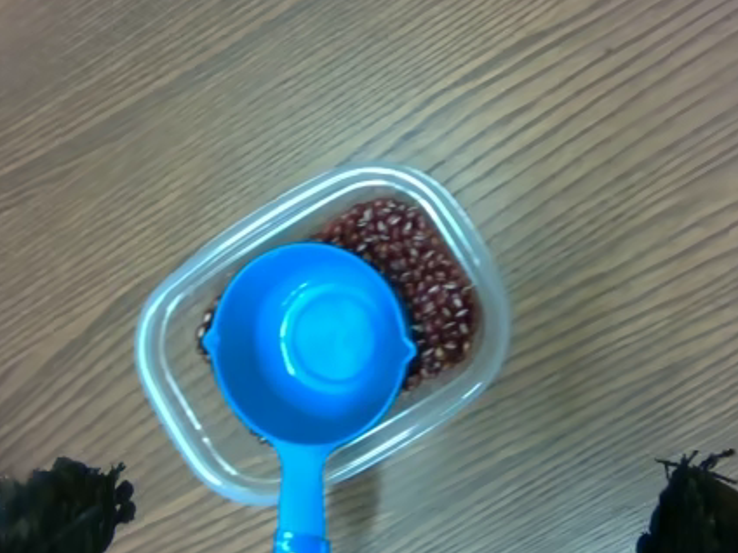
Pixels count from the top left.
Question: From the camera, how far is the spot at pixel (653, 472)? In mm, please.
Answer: 292 millimeters

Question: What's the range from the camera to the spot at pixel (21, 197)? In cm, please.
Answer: 34.4 centimeters

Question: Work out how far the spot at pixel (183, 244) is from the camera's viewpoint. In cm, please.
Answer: 33.0 centimeters

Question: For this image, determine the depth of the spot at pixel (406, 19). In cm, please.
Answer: 31.1 centimeters

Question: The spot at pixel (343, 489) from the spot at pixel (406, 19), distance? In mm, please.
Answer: 264 millimeters

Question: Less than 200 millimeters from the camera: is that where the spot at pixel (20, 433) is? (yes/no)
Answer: no

